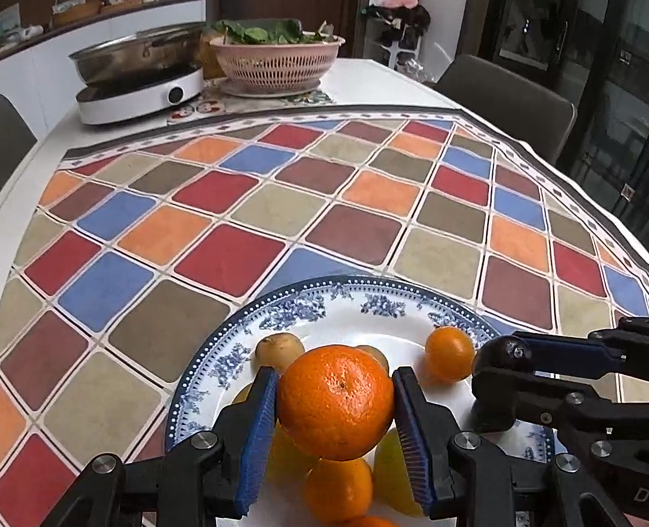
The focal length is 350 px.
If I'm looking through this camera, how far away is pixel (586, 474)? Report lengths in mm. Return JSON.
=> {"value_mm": 51}
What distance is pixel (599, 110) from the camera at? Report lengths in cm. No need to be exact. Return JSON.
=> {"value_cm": 95}
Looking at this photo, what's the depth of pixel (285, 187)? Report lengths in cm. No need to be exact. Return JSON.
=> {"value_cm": 34}
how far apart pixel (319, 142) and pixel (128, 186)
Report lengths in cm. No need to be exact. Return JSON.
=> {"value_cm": 24}
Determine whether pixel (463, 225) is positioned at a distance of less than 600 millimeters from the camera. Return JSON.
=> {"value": true}
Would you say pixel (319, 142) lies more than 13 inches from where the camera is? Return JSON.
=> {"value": true}
